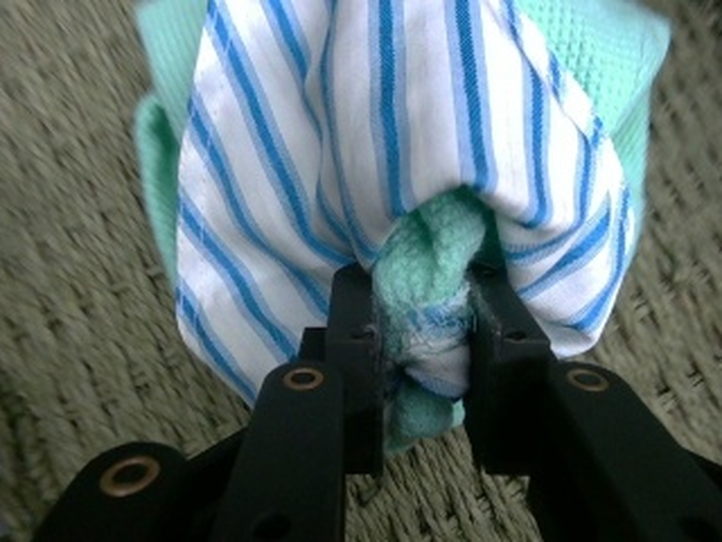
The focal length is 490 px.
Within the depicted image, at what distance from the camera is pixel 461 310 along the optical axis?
3.45 inches

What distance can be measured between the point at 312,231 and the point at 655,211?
117 millimetres

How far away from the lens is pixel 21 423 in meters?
0.144

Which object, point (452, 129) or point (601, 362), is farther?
point (601, 362)

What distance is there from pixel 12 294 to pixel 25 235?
18 millimetres

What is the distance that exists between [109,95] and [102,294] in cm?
6.3

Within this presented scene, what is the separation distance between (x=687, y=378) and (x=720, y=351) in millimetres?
14

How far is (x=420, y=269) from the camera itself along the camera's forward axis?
0.287 feet

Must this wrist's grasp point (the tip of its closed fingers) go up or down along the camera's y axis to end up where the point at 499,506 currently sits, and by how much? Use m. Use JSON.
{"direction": "down", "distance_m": 0.062}

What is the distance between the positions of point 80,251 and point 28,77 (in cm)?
5.9

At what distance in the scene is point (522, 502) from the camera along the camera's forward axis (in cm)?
14.2

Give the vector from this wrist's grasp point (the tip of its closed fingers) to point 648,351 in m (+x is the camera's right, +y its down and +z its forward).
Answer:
(0.076, 0.017, 0.034)

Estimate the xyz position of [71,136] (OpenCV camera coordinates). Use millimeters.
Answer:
(-91, -42, 155)

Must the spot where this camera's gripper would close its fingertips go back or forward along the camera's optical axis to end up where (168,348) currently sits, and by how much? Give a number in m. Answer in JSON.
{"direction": "forward", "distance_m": 0.033}

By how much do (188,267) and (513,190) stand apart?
70 mm

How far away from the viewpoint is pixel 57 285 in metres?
0.149

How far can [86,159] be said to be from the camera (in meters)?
0.154

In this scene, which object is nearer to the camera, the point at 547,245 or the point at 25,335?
the point at 547,245

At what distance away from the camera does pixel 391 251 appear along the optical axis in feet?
0.293

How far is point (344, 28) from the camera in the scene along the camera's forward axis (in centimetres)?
7.6

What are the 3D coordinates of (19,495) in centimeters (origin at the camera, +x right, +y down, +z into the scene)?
(-9.8, 6.4, 14.2)

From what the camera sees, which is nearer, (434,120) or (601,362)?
(434,120)

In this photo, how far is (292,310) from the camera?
109mm

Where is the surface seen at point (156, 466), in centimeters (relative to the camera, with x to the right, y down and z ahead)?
(-2.5, 2.4, 5.9)

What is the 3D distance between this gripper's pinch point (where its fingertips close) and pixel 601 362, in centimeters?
7.3
